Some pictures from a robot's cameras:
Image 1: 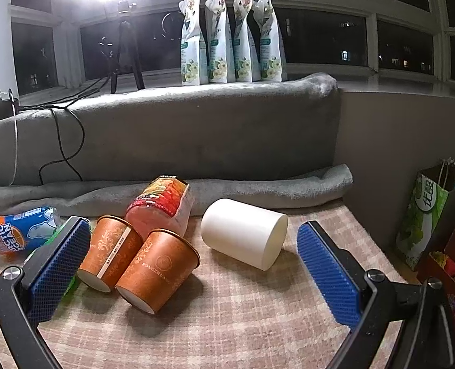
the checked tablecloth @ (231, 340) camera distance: 22.0 centimeters.
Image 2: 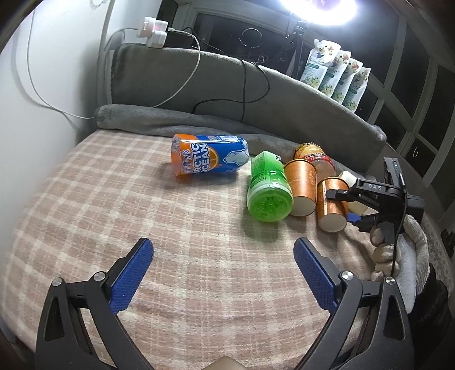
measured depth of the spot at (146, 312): 12.3 centimeters.
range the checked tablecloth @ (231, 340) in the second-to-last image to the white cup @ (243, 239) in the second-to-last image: 11.7 centimeters.
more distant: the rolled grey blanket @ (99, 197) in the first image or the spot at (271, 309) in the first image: The rolled grey blanket @ (99, 197) in the first image.
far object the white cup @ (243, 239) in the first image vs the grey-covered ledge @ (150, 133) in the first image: The grey-covered ledge.
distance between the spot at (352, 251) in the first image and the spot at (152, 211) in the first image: 27.8 centimeters.
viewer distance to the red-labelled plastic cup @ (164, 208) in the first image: 30.3 centimeters.
